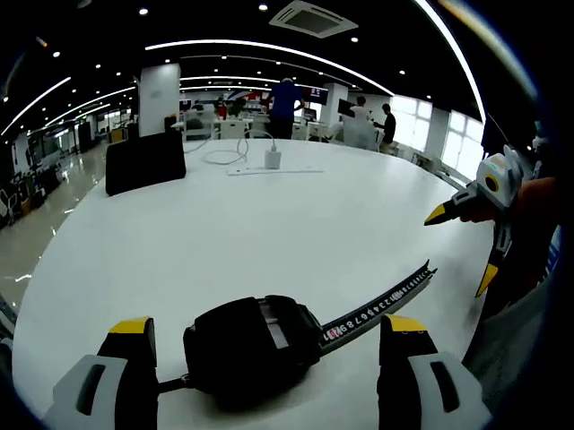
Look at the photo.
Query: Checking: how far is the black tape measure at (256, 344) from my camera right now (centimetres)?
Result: About 7.1 centimeters.
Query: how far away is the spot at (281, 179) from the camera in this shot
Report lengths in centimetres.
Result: About 47.8 centimeters.
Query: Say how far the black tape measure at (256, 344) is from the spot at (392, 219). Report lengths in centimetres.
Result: About 40.2 centimeters.
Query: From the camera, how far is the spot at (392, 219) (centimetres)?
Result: About 36.8 centimeters.
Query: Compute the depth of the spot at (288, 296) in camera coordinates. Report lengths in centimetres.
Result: About 19.5 centimeters.
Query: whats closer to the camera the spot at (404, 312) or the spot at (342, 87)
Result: The spot at (404, 312).
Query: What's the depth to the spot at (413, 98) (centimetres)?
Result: About 366.9 centimeters.
